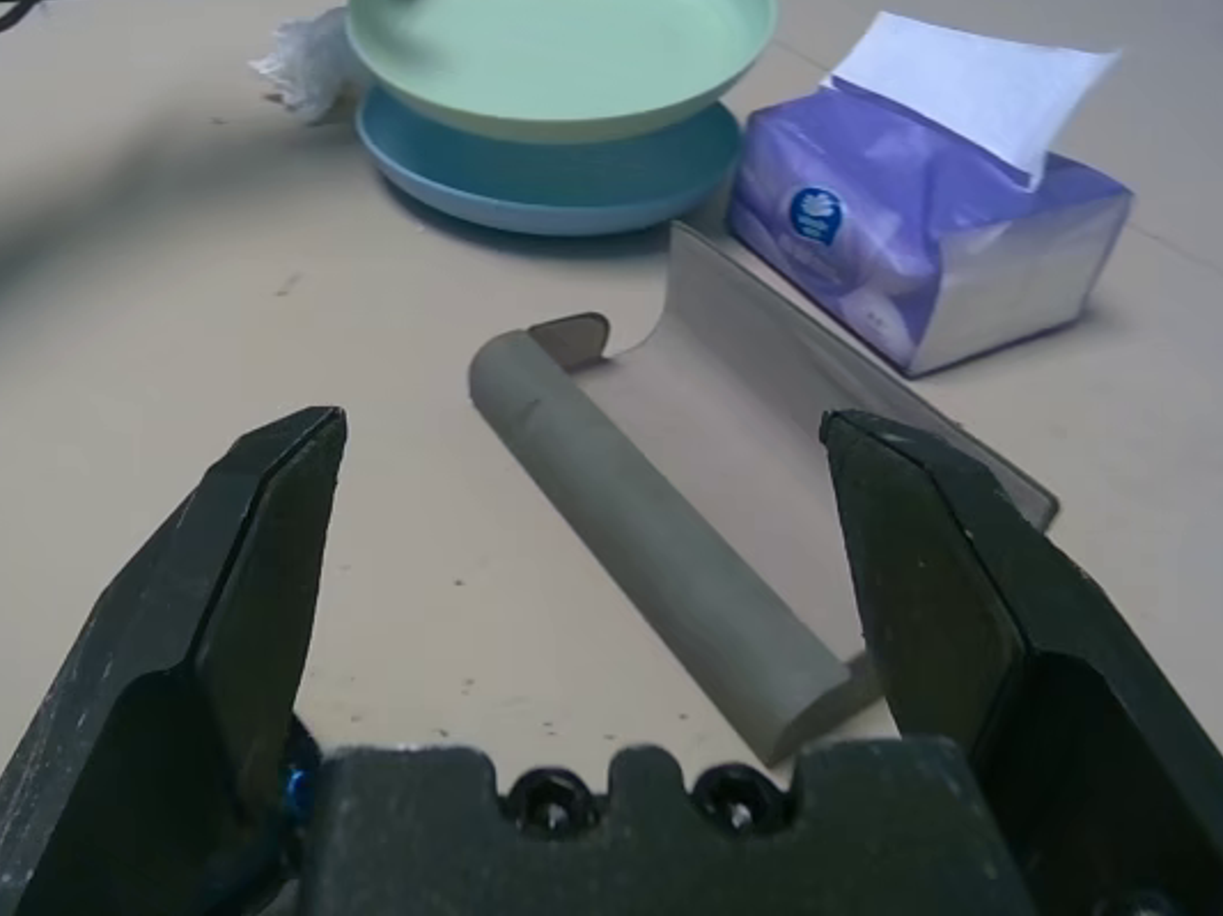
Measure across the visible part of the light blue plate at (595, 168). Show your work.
Physical size ≈ 15.6 cm
Edge pixels: (375, 157), (730, 176)
Size in the image = √((730 − 375)² + (176 − 157)²) = 356 px
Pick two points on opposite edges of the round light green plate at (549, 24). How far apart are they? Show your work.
Physical size ≈ 18.9 cm
Edge pixels: (347, 24), (774, 24)
Size in the image = 774 − 347 = 427 px
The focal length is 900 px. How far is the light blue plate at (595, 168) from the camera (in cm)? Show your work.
Distance from the camera = focal length × physical size ÷ size in the image = 900 × 15.6 ÷ 356 = 39.4 cm
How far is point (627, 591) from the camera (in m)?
0.25
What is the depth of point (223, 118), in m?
0.47
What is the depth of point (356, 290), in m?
0.36
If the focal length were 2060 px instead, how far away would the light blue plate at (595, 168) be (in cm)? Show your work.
Distance from the camera = focal length × physical size ÷ size in the image = 2060 × 15.6 ÷ 356 = 90.3 cm
